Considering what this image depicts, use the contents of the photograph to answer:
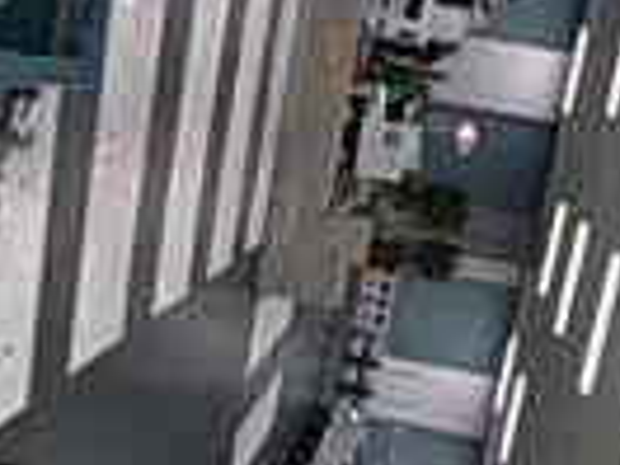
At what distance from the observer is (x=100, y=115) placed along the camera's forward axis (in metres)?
3.207

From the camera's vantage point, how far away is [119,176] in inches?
136.69

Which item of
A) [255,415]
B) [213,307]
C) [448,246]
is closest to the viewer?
[213,307]

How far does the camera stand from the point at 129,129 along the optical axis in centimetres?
346.6

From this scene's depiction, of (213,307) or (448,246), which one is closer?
(213,307)

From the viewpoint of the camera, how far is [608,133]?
1072.3 centimetres

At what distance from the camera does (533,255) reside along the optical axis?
15.168 meters

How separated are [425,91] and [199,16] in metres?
6.227

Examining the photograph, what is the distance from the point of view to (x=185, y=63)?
4.013 m

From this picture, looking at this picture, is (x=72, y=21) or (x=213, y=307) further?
(x=213, y=307)

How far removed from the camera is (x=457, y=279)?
603.88 inches

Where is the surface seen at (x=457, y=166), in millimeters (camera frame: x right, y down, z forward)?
(2182, -938, 15340)

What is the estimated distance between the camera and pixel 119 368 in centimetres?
390.9

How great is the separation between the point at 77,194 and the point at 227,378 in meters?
3.368

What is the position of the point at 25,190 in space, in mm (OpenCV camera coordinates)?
(-750, -106, 2710)

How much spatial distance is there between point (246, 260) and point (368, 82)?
3700mm

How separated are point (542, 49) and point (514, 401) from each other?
5303 millimetres

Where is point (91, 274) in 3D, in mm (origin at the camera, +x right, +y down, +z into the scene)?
(-720, 145, 3358)

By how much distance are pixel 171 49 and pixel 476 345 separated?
12112mm

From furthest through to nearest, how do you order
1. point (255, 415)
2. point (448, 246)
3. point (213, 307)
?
point (448, 246), point (255, 415), point (213, 307)

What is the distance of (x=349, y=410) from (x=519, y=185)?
13.772ft

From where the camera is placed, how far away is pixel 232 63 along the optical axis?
4.780 m
